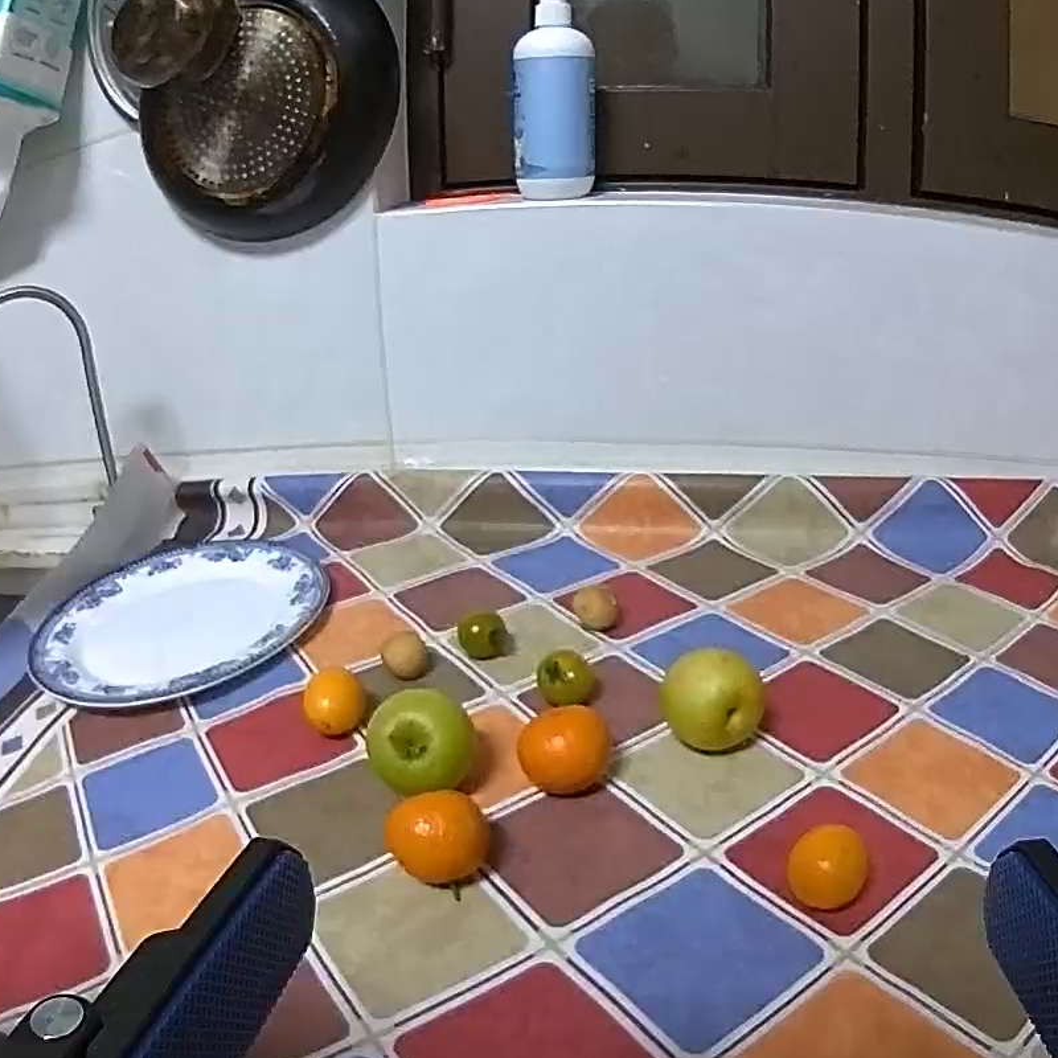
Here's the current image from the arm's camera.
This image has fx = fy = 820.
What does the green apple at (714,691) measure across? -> 2 inches
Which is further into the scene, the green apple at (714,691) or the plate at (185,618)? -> the plate
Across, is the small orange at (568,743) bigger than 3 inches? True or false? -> false
